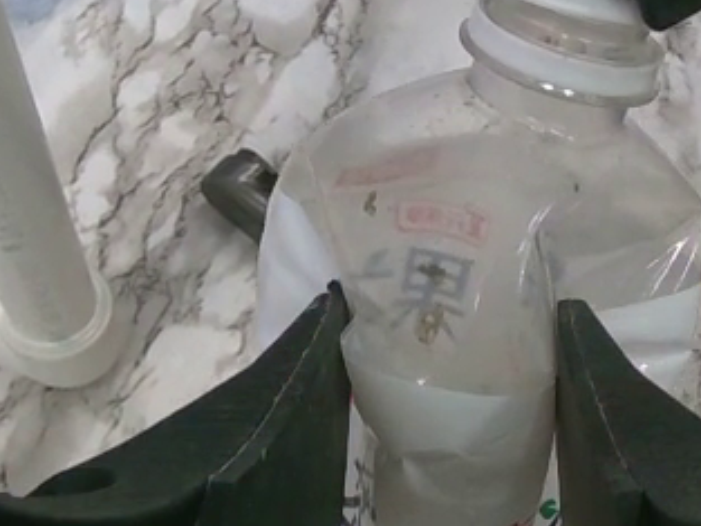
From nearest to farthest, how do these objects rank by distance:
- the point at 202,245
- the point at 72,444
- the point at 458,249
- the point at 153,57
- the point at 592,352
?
1. the point at 592,352
2. the point at 458,249
3. the point at 72,444
4. the point at 202,245
5. the point at 153,57

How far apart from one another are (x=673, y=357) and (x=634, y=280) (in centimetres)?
2.0

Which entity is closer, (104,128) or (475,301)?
(475,301)

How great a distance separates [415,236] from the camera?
0.136 metres

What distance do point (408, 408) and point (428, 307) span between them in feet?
0.050

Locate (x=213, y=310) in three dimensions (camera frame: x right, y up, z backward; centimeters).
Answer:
(-5.0, -1.7, -34.7)

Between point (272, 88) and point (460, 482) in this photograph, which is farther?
point (272, 88)

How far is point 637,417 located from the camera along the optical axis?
0.090m

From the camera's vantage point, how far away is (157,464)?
85mm

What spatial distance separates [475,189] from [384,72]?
10.80 inches

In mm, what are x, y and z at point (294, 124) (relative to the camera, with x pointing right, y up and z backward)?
(-23, 60, -382)

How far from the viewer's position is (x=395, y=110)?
0.477ft

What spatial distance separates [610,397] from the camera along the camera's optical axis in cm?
9.6

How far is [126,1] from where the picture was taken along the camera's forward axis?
15.61 inches

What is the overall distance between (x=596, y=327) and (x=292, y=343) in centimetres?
4.3

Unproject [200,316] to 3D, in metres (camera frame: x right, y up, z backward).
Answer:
(-0.055, -0.020, -0.345)

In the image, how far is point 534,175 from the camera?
0.133m

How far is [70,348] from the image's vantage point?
0.939ft

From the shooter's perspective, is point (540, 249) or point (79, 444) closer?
point (540, 249)

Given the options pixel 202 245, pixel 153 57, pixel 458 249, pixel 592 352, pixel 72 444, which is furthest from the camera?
pixel 153 57

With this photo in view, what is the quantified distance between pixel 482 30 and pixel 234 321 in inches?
9.13

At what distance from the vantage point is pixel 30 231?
22.0cm

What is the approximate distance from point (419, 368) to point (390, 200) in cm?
2.7
